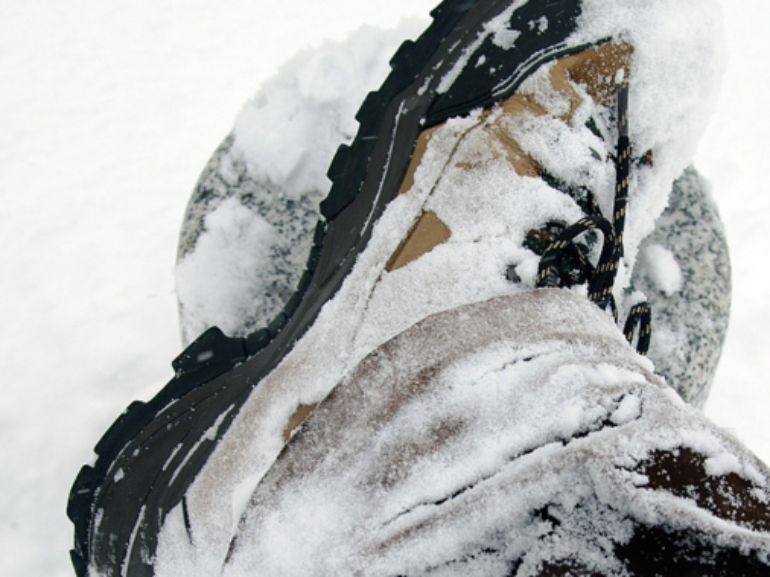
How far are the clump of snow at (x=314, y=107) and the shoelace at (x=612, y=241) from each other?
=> 13.3 cm
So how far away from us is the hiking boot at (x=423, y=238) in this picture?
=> 32.2 cm
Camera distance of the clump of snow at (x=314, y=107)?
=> 39.6 cm
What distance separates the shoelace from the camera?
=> 34.7 cm
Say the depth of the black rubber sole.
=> 34.9 cm
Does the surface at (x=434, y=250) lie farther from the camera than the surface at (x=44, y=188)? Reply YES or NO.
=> NO
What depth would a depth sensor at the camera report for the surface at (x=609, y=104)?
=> 36.4 cm
